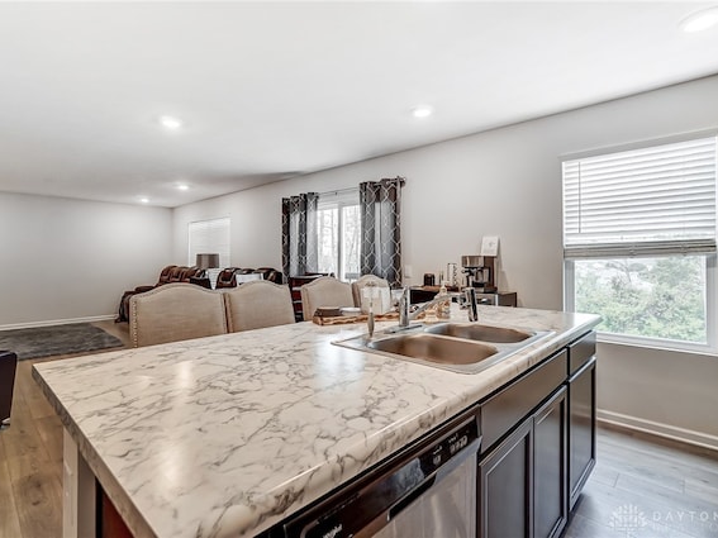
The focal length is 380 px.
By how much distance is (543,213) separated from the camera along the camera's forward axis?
332 cm

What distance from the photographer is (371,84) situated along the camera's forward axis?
271cm

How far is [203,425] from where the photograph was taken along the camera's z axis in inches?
28.2

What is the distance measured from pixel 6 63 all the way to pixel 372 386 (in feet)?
10.2

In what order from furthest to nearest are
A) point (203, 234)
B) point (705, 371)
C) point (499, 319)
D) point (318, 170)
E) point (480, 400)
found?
point (203, 234) > point (318, 170) > point (705, 371) > point (499, 319) > point (480, 400)

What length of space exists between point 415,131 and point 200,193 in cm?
465

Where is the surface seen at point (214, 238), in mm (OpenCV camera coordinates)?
(-2840, -596, 7247)

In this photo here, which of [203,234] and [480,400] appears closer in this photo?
[480,400]

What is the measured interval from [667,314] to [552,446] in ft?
6.61

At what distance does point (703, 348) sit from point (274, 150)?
416 cm

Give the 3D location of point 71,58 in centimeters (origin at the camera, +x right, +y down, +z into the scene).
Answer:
(-181, -132, 228)

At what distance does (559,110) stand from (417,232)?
1672 millimetres

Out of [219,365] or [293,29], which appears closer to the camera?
[219,365]

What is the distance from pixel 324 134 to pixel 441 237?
5.20ft

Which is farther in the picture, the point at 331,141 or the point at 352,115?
the point at 331,141

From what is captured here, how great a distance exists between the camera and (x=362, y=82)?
106 inches

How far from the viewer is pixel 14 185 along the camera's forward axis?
19.4ft

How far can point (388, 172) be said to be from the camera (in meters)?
4.40

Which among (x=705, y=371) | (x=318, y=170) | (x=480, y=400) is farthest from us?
(x=318, y=170)

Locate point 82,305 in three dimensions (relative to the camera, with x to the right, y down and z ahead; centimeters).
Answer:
(-555, 74, 731)

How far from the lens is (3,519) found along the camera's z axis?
5.82 ft

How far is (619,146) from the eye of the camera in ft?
9.74

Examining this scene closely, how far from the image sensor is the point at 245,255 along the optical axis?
6479 millimetres
